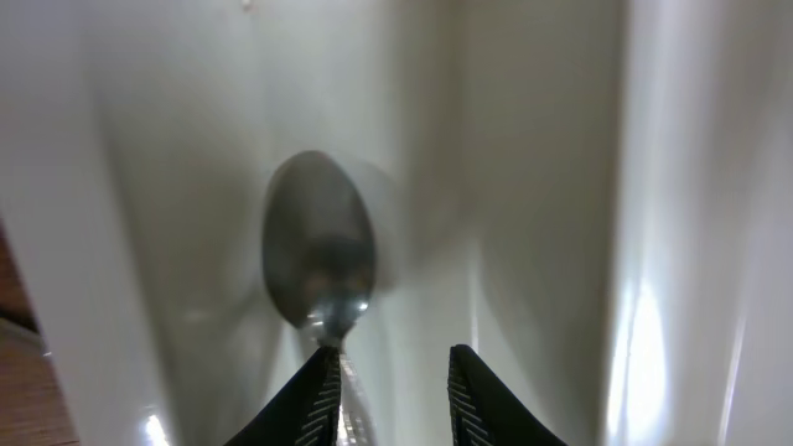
sideways move needed to align with the metal utensil? Round it.
Answer: left: 2cm
Could you estimate how far the metal utensil is from the camera? Round it.
Answer: 10cm
